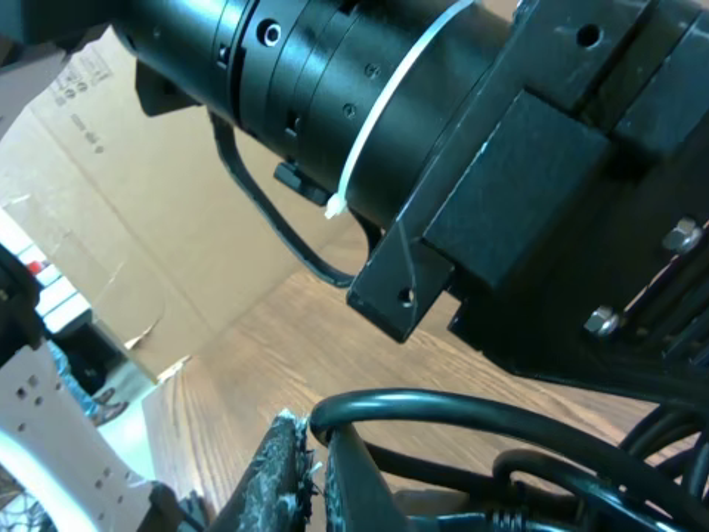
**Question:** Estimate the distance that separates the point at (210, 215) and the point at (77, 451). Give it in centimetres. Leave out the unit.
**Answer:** 65.6

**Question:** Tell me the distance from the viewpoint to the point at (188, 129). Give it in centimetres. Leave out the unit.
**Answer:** 89.7

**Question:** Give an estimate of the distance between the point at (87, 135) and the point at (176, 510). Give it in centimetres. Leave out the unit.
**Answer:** 67.3

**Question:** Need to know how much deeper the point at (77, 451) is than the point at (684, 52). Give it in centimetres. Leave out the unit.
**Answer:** 27.8

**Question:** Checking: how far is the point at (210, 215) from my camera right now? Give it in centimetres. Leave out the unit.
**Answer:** 94.8

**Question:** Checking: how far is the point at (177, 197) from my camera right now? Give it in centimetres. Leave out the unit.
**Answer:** 90.9

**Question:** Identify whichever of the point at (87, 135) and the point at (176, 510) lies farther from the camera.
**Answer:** point at (87, 135)

